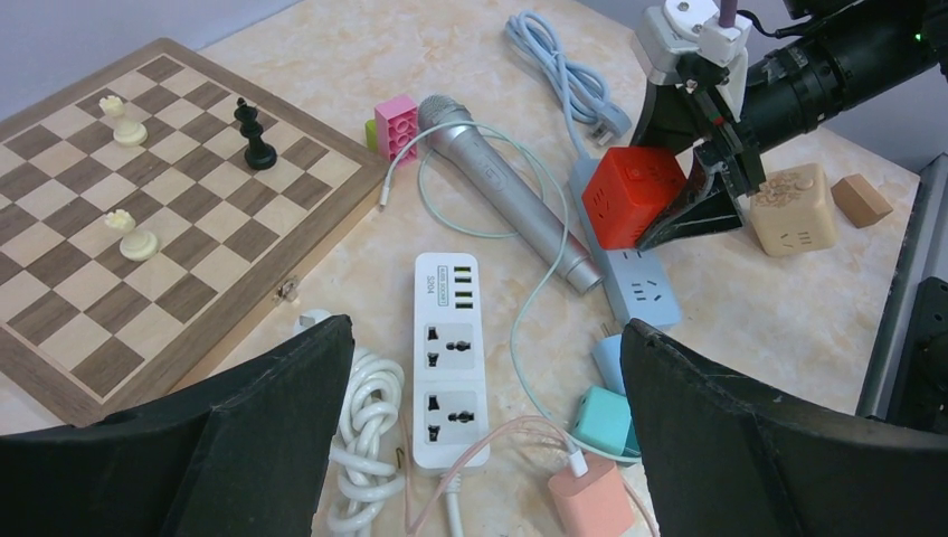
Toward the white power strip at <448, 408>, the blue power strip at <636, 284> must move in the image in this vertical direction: down.
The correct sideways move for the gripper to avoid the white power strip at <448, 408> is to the right.
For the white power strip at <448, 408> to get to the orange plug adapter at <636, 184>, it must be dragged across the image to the right.
